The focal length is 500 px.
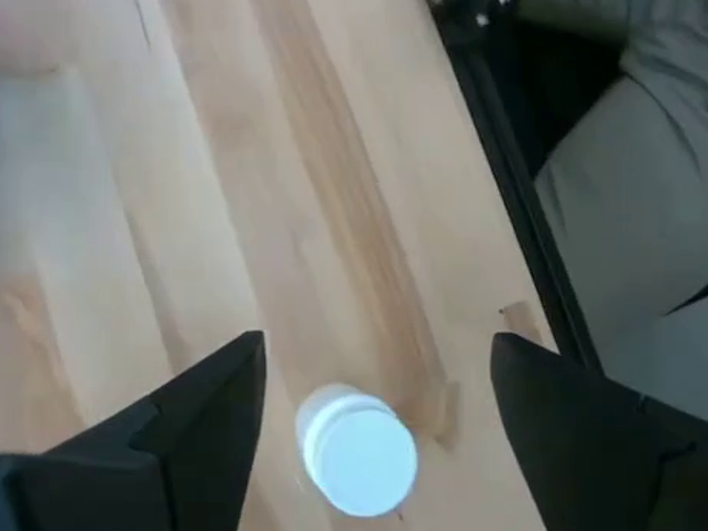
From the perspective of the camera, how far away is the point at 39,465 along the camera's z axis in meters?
0.037

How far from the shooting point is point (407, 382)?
26.4 cm

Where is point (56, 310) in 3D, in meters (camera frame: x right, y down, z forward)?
(-0.141, 0.021, 0.228)

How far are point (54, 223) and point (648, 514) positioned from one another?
257 millimetres

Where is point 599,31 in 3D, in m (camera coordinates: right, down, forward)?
(0.244, -0.233, 0.500)

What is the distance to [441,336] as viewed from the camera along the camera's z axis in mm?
272

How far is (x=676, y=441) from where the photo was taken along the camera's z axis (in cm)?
6.3

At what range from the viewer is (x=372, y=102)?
0.294 m

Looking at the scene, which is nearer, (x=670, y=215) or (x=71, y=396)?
(x=71, y=396)

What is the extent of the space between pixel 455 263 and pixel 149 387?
172 millimetres

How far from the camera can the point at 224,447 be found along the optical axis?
77 mm

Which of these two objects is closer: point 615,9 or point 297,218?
point 297,218

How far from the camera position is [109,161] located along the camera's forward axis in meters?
0.247

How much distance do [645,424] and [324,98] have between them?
0.255 meters

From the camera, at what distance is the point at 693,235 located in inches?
17.57

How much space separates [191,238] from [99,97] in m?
0.088

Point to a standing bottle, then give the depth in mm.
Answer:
(361, 448), 181 mm

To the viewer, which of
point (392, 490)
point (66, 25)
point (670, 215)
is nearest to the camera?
point (392, 490)
